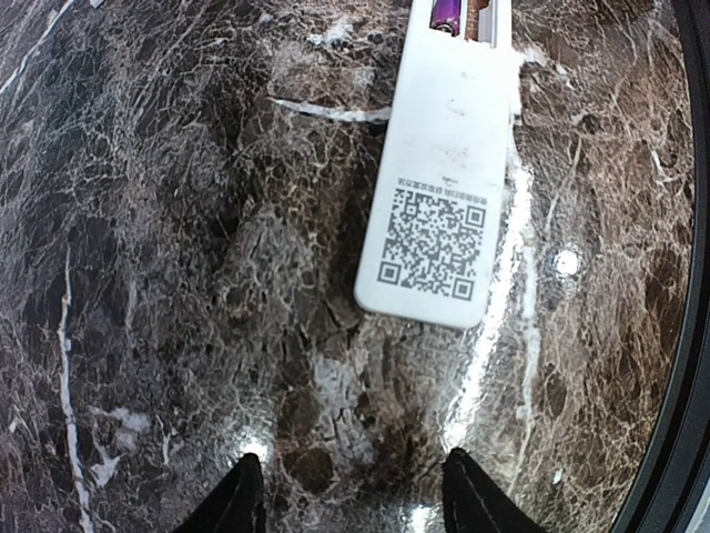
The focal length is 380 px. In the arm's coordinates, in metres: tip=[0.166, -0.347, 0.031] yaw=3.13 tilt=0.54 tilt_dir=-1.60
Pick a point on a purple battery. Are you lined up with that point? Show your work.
Purple battery: at (439, 19)
Where the gripper would land: (353, 446)
Gap right in the picture ≈ 0.031 m
Gap up in the picture ≈ 0.135 m
Picture right, in the arm's axes = (cos(yaw), sin(yaw)) = (cos(3.13), sin(3.13)) = (-1.000, 0.012)
Picture up, in the arm's axes = (-sin(yaw), cos(yaw)) = (-0.012, -1.000)
Move = gap right × picture right + gap up × picture up = 0.031 × (-1.000, 0.012) + 0.135 × (-0.012, -1.000) = (-0.033, -0.135) m
Target = tip + move = (0.166, -0.347) + (-0.033, -0.135) = (0.133, -0.482) m
Length of the move = √((-0.033)² + (-0.135)²) = 0.139 m
Lined up (within 0.02 m)? 0.139 ≥ 0.02, so no
